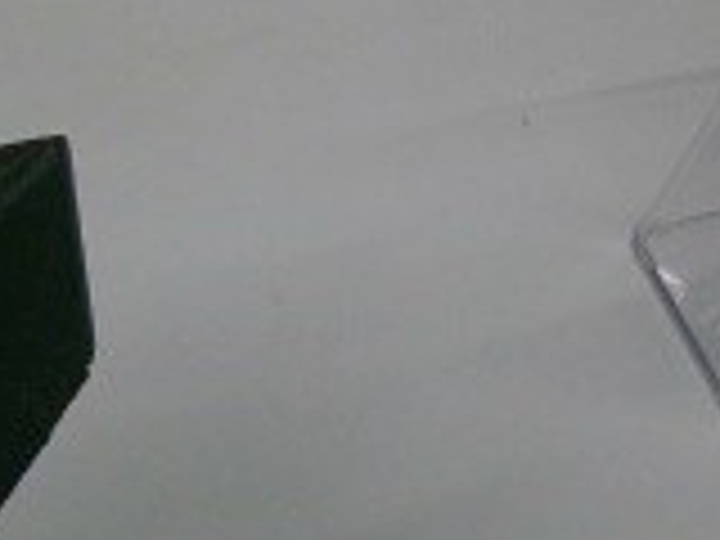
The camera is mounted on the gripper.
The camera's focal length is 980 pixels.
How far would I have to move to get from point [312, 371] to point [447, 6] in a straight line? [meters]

0.121 m.

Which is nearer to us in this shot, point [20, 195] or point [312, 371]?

Point [20, 195].

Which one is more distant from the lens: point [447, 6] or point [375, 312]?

Point [447, 6].

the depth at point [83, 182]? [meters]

0.227 m.

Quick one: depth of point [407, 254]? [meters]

0.229 m.

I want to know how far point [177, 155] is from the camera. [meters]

0.235 m.

